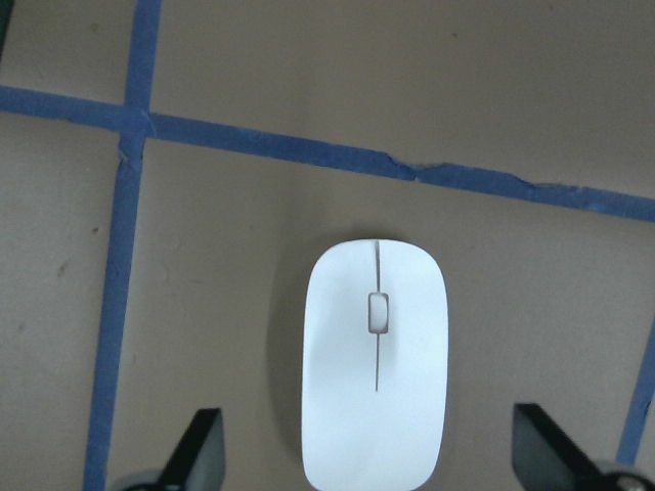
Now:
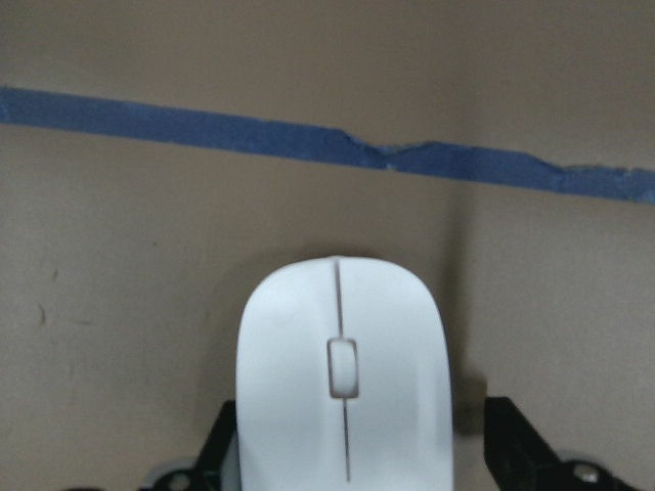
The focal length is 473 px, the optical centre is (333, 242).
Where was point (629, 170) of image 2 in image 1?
[580, 188]
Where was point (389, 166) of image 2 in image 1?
[416, 179]
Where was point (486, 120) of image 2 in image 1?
[483, 150]
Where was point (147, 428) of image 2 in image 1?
[236, 358]
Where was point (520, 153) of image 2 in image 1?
[506, 174]
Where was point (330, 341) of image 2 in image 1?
[370, 294]
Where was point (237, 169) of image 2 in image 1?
[312, 176]
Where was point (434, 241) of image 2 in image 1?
[445, 232]
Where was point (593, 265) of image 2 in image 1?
[553, 253]
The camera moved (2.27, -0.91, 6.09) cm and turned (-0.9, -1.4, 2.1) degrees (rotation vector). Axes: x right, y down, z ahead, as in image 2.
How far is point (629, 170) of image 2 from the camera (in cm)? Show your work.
Same point in image 1: (580, 188)
Lens distortion: small
Corrected for the turn = (580, 188) rotated by (0.9, 1.4, -2.1) degrees = (593, 170)
Disparity in x = 593 − 629 = -36 px
Pixels from centre = 593 − 333 = 260 px
Depth = (focal length × move right − pixels from centre × move ahead) ÷ disparity = (473 × 2.27 − 260 × 6.09) ÷ (-36) = (1073.71 − 1583.4) ÷ (-36) = -509.69 ÷ (-36) = 14.2 cm
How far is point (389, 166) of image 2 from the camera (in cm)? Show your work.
Same point in image 1: (416, 179)
Lens distortion: small
Corrected for the turn = (416, 179) rotated by (0.9, 1.4, -2.1) degrees = (426, 168)
Disparity in x = 426 − 389 = 37 px
Pixels from centre = 426 − 333 = 93 px
Depth = (focal length × move right − pixels from centre × move ahead) ÷ disparity = (473 × 2.27 − 93 × 6.09) ÷ 37 = (1073.71 − 566.37) ÷ 37 = 507.34 ÷ 37 = 13.7 cm
